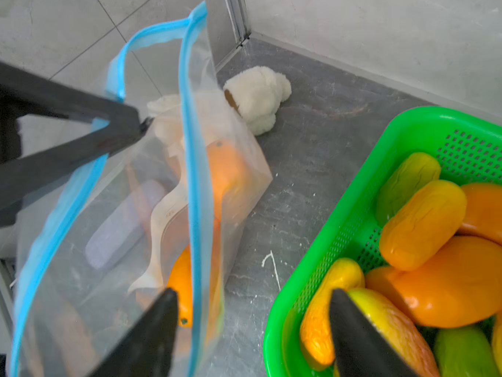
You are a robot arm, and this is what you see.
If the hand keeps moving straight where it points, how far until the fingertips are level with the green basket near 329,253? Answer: The green basket near 329,253 is 15.7 cm ahead.
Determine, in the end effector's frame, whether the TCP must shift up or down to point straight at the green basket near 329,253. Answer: Move the gripper down.
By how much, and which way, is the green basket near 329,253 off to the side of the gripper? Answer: Should be 8.6 cm right.
